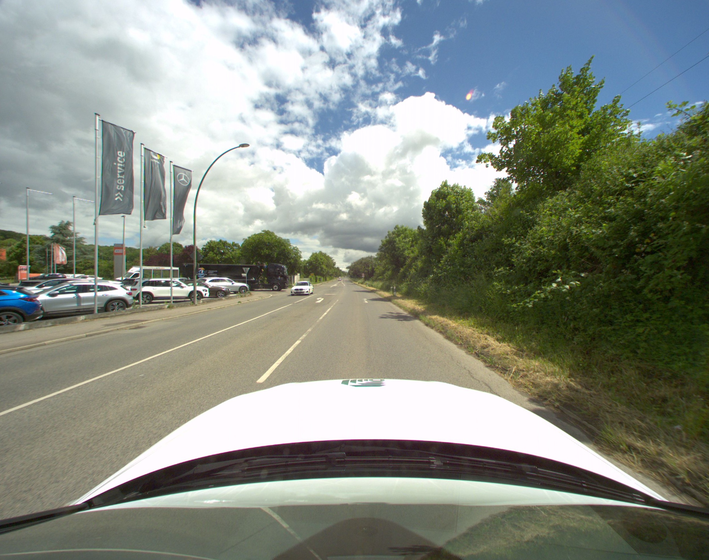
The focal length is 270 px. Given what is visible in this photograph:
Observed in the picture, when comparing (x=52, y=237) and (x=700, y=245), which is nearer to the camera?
(x=700, y=245)

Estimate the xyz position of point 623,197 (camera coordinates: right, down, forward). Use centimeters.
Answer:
(508, -153, 510)

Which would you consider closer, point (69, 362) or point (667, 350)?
point (667, 350)

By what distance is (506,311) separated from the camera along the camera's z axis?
7830mm

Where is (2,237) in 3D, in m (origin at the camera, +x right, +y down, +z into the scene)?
(-36.44, -4.16, 27.11)

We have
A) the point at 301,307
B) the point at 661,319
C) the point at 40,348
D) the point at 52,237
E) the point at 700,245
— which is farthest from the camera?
the point at 52,237

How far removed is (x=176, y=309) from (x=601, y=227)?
17.5 m

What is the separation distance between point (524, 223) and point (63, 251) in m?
75.8

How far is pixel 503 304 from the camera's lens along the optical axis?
7.98 meters

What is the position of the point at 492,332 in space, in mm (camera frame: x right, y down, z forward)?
(3379, 1345, 6729)

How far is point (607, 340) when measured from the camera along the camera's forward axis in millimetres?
4576

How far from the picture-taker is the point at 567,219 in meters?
6.50

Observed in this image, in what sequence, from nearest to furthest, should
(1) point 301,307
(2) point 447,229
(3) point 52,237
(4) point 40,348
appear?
(4) point 40,348 < (1) point 301,307 < (2) point 447,229 < (3) point 52,237

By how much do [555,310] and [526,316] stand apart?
1.00m

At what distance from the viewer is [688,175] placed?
3497 mm

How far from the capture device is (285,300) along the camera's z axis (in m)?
19.7

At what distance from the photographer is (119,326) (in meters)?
9.14

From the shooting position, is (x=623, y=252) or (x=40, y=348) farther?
(x=40, y=348)

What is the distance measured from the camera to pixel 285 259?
46855 millimetres

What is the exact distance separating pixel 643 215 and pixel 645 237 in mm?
400

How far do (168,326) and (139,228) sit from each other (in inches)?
342

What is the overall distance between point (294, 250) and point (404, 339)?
45779 millimetres

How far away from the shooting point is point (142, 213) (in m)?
14.8
